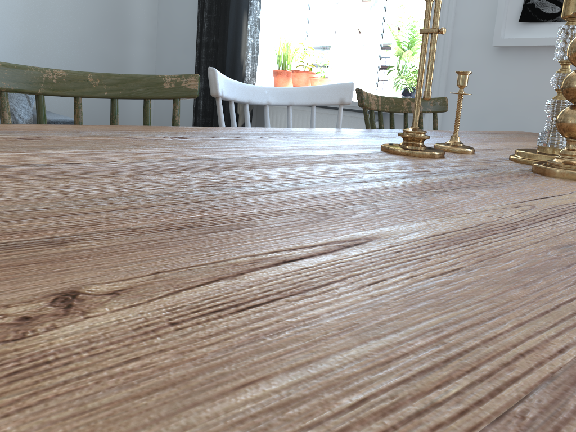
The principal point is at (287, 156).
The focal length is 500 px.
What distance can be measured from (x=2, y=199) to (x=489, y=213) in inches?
15.8

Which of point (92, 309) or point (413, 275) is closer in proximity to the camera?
point (92, 309)

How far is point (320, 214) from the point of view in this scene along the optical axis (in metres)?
0.40

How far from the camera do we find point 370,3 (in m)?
3.43

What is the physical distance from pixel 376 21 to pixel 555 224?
3.12 meters

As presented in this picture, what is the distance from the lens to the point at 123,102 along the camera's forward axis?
4720 mm

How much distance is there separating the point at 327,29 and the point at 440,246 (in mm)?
3571

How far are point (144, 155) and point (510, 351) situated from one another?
51cm

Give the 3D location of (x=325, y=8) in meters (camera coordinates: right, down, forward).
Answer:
(0.29, -1.12, 3.75)

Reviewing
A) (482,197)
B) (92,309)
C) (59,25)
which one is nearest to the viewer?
(92,309)

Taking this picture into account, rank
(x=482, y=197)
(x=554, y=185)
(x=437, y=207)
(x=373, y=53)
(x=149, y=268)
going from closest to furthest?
(x=149, y=268)
(x=437, y=207)
(x=482, y=197)
(x=554, y=185)
(x=373, y=53)

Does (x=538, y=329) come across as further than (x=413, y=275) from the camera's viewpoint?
No

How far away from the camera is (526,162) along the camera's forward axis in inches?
34.4

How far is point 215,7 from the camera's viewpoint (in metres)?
3.76

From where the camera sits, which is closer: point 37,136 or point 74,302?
point 74,302

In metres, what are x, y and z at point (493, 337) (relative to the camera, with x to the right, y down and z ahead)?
(0.09, 0.08, 0.21)

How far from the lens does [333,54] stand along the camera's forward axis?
12.2ft

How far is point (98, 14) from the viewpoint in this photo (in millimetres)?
4442

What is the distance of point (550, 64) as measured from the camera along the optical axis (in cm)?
208

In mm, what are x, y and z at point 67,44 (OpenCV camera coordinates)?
(-1919, -983, 4316)

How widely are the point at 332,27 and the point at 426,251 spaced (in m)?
3.55

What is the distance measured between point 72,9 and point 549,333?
4738mm

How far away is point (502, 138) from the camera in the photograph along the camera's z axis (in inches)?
59.3
